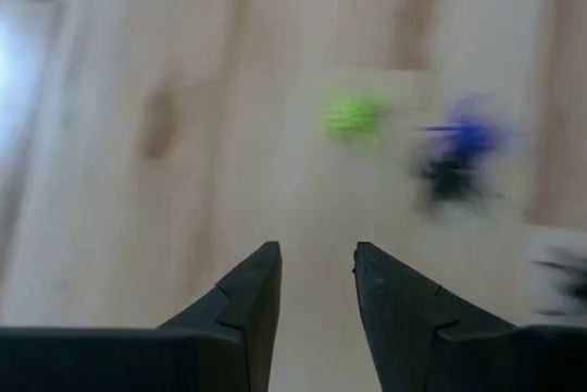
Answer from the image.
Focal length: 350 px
Which of the green spider at (353, 115) or the black spider at (448, 179) could be slid left, as the camera sees it, without getting any closer to the other?
=> the green spider
Scrolling through this picture from its lower end, which of the green spider at (353, 115) or the black spider at (448, 179) do you come across first?
=> the black spider
If the green spider at (353, 115) shifted slightly left in the frame, would the horizontal distance between the green spider at (353, 115) and the black spider at (448, 179) shrink?
=> no
Sweeping your gaze down the frame from its upper edge, which would you notice first, the green spider at (353, 115) or the black spider at (448, 179)?
=> the green spider
